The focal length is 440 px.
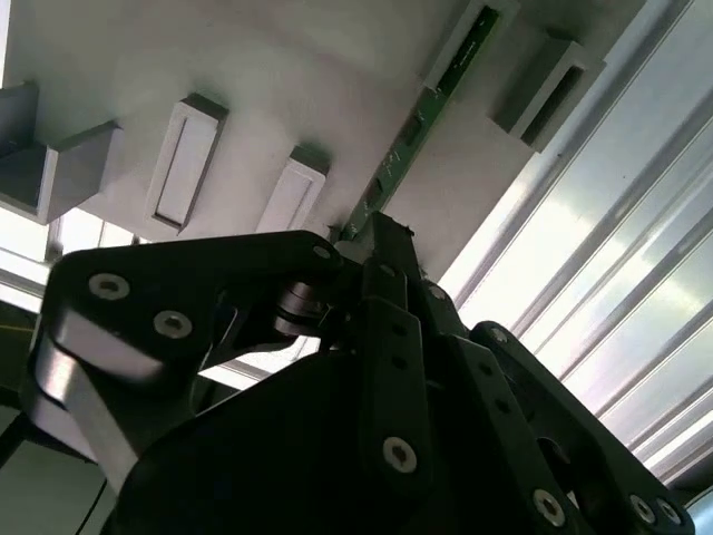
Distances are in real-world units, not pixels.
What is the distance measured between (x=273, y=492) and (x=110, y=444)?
2.7 centimetres

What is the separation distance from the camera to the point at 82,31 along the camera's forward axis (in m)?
0.17

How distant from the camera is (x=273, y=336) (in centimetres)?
11.1

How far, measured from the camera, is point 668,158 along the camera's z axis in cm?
19.0

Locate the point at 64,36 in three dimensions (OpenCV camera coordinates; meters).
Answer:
(-0.113, -0.088, 0.169)

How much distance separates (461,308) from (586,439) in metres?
0.14

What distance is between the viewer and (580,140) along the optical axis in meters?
0.19

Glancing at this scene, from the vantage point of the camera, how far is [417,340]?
0.10m

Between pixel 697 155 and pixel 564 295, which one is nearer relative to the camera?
pixel 697 155

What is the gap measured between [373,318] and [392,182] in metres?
0.09

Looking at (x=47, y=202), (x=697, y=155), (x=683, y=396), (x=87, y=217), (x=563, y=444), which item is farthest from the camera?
(x=683, y=396)

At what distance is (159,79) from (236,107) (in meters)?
0.03

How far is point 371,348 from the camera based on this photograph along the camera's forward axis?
0.280 ft

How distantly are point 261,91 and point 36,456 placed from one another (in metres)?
1.62

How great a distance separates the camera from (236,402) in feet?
0.23

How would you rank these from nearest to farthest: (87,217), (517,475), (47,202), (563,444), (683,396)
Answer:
1. (517,475)
2. (563,444)
3. (47,202)
4. (87,217)
5. (683,396)

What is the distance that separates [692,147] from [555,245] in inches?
2.68

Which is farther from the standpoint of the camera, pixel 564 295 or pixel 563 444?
pixel 564 295

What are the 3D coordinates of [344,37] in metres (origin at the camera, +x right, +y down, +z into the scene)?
(-0.004, -0.085, 0.165)

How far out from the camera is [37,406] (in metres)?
0.08

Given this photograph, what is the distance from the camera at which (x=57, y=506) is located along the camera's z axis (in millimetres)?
1294

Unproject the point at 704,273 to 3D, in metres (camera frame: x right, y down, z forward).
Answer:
(0.174, 0.005, 0.216)

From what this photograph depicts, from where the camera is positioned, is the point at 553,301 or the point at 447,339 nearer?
the point at 447,339
